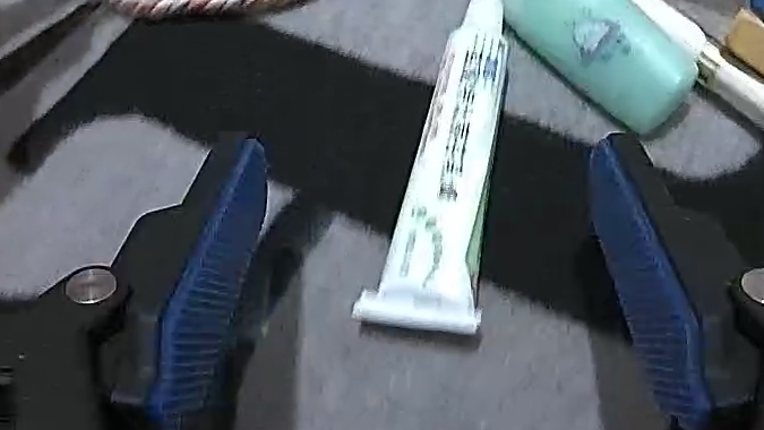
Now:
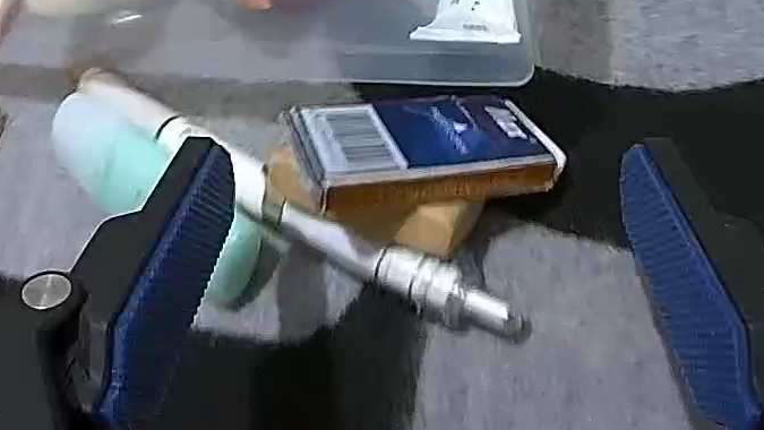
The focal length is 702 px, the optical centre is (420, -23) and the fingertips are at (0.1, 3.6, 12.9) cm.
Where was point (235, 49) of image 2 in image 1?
out of view
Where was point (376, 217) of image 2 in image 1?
out of view
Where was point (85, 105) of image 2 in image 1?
out of view
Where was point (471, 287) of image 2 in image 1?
out of view
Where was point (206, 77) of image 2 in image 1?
out of view
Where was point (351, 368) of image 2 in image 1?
[746, 209]
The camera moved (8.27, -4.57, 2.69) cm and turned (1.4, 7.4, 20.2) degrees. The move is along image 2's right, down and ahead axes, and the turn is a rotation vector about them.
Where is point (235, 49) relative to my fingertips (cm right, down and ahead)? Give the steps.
In image 1: out of view, so can't triangulate
Estimated depth ≈ 16.5 cm
Right of the camera ≈ -4.5 cm
Down from the camera ≈ 1.7 cm
Offset = (right, down, depth) − fingertips = (-4.5, 1.7, 16.5) − (0.1, 3.6, 12.9) = (-4.6, -1.9, 3.6) cm
Between the fingers? no
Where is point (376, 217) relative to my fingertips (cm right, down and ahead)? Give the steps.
In image 1: out of view, so can't triangulate
Estimated depth ≈ 12.4 cm
Right of the camera ≈ -0.8 cm
Down from the camera ≈ 4.4 cm
Offset = (right, down, depth) − fingertips = (-0.8, 4.4, 12.4) − (0.1, 3.6, 12.9) = (-0.9, 0.8, -0.5) cm
Between the fingers? yes
